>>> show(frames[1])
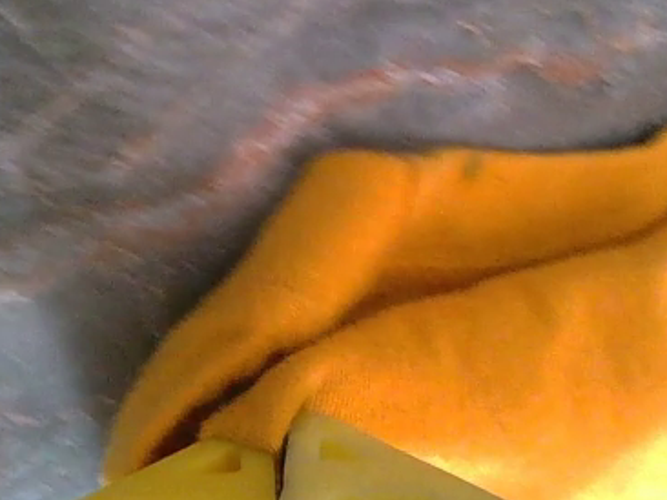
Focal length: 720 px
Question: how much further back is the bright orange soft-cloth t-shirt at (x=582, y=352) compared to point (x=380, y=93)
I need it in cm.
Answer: Just about 2.3 centimetres.

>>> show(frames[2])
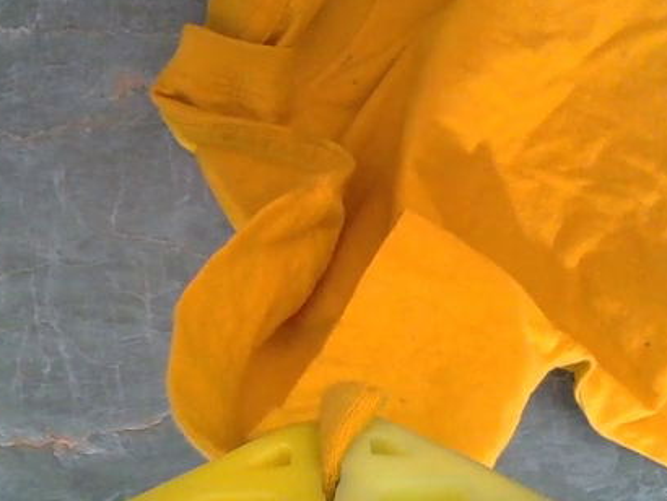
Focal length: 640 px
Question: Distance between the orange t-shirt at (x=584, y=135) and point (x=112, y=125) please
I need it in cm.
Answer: Close to 19.9 centimetres.

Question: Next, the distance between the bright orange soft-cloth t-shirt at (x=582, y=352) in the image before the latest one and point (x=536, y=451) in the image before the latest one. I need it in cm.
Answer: The distance is about 1.9 centimetres.

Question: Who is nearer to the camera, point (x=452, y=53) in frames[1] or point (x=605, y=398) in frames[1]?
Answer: Point (x=452, y=53) in frames[1].

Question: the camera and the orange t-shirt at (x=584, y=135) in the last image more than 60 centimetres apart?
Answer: no

